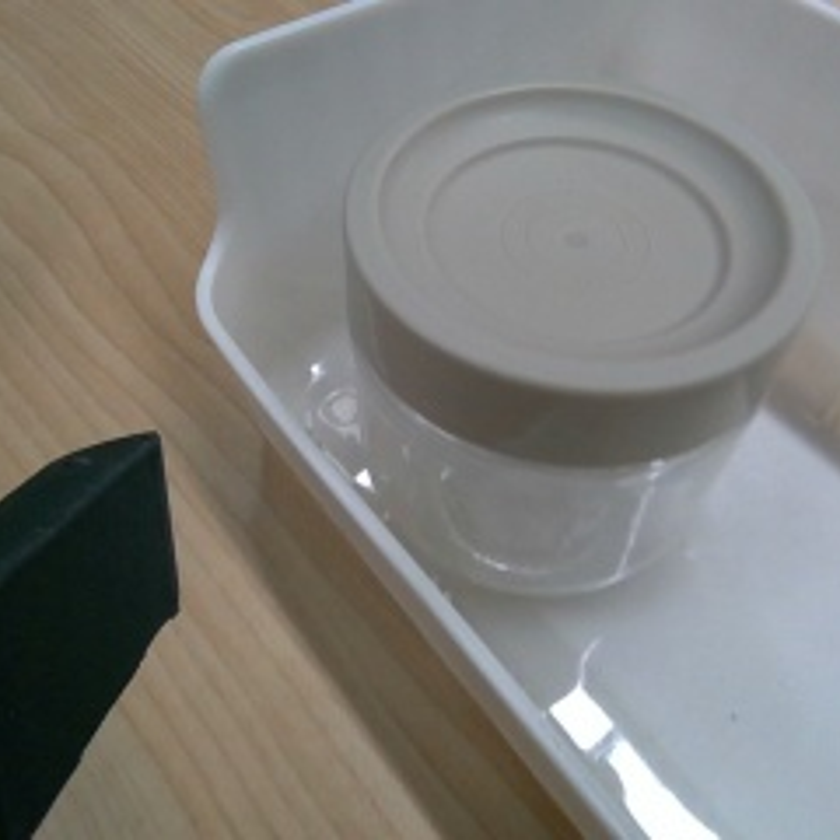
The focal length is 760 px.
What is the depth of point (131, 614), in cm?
8.1
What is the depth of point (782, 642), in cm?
17.5
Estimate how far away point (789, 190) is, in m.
0.131
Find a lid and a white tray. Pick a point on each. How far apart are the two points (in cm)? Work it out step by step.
Lid: at (582, 236), depth ≈ 13.2 cm
White tray: at (715, 708), depth ≈ 16.7 cm
Gap in the image plane ≈ 10.2 cm
Depth gap = 16.7 − 13.2 = 3.5 cm
Distance = √(gap in the image plane² + depth gap²) = √(10.2² + 3.5²) = 10.8 cm
